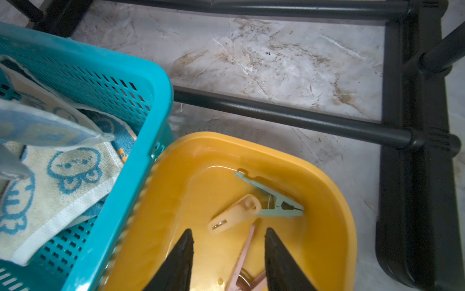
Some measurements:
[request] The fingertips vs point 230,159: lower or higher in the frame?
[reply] lower
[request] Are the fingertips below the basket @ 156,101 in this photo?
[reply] yes
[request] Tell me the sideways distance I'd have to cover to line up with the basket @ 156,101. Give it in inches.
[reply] 2.1 inches left
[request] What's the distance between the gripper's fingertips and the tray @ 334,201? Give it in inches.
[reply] 3.3 inches
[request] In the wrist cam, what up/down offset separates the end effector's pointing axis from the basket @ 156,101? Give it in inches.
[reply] 2.4 inches up
